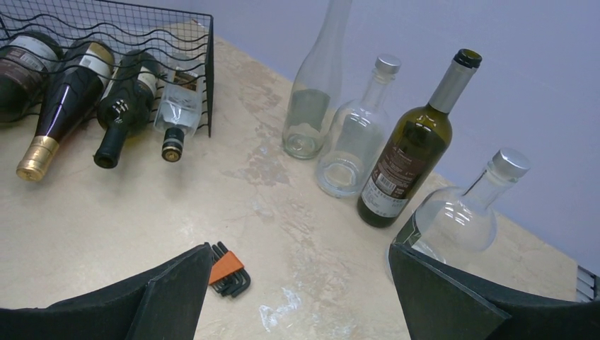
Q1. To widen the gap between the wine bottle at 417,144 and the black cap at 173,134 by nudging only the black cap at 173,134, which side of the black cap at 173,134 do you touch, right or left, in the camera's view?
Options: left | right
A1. right

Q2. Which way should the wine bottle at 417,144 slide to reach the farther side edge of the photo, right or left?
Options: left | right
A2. left

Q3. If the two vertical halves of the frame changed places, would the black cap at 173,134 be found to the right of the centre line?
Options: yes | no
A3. yes

